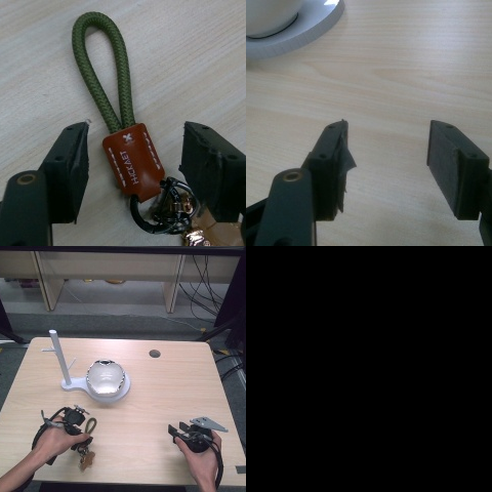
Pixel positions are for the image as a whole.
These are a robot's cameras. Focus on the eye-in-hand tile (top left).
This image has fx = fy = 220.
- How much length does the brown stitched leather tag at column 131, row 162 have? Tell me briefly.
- Roughly 0.039 m at its longest.
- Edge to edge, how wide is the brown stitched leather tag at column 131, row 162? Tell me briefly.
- Somewhere near 0.025 m.
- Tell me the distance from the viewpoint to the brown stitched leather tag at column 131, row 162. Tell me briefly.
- About 0.118 m.
